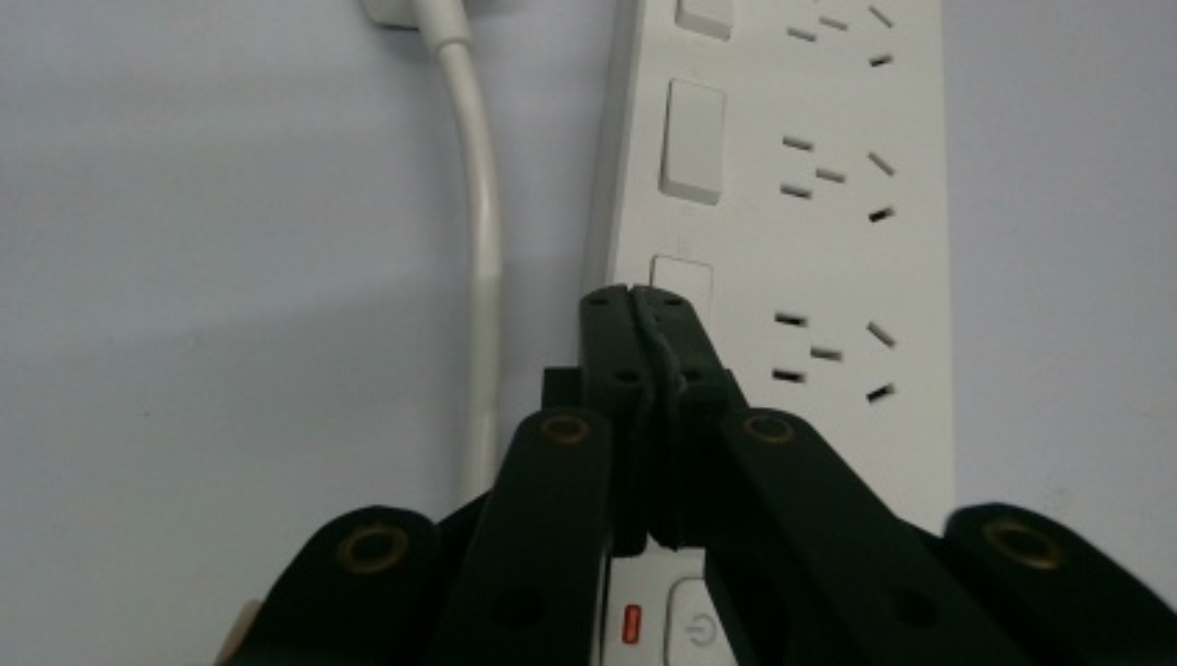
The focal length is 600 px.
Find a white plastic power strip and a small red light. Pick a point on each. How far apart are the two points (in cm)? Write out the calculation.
White plastic power strip: pixel (770, 209), depth ≈ 13.8 cm
Small red light: pixel (631, 625), depth ≈ 10.9 cm
Difference across the image ≈ 8.8 cm
Depth difference = 13.8 − 10.9 = 2.9 cm
Total distance = √(difference across the image² + depth difference²) = √(8.8² + 2.9²) = 9.3 cm
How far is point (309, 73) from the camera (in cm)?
14.5
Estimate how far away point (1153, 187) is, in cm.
19.4
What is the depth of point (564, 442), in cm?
7.1
